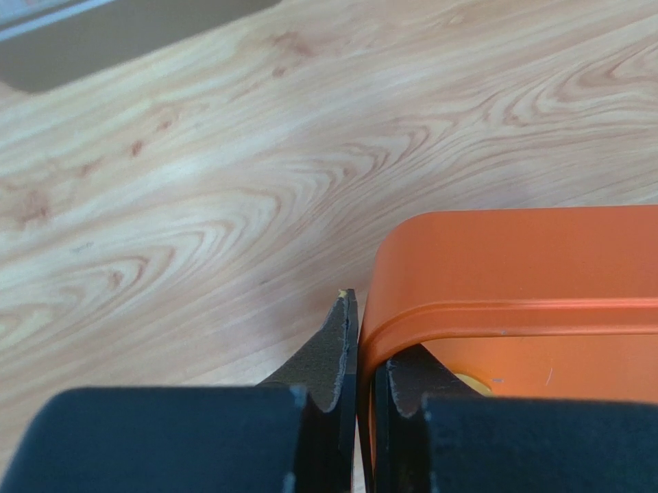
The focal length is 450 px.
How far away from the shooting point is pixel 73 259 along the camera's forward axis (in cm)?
27.3

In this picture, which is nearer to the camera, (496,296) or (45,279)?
(496,296)

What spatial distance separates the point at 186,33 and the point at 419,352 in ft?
0.85

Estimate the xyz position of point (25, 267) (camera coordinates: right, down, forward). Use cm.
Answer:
(-17.5, 1.2, 27.3)

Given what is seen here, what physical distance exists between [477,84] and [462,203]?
0.08 m

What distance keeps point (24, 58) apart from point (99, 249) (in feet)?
0.35

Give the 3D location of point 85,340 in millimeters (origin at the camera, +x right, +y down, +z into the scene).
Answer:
(-140, 55, 269)

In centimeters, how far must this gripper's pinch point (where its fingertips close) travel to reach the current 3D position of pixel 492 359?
5.2

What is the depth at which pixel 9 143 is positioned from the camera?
27.9 cm

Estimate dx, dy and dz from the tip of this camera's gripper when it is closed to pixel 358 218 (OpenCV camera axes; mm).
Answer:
(5, -37, 120)

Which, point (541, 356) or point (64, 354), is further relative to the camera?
point (64, 354)

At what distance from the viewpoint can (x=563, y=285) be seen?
0.09 meters

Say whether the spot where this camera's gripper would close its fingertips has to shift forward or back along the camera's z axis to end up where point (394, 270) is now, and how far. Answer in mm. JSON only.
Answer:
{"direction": "back", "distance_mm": 37}

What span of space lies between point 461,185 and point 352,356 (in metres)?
0.20

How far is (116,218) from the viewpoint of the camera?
27.4 cm

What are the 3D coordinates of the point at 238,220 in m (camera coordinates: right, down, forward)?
(-0.053, -0.016, 0.271)

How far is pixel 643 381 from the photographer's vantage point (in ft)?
0.51

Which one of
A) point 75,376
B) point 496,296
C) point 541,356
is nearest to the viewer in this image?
point 496,296

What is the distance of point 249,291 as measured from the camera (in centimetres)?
26.8

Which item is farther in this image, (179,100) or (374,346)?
(179,100)

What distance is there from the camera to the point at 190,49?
0.918 feet

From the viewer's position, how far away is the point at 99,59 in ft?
0.88

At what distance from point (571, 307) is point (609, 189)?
0.23 metres

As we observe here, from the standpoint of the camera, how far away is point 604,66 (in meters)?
0.27

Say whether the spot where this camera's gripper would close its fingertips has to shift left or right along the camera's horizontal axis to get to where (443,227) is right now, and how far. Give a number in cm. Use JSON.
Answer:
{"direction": "right", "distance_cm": 1.8}

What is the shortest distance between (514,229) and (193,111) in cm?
22.3

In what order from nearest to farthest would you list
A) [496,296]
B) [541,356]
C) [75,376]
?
[496,296]
[541,356]
[75,376]
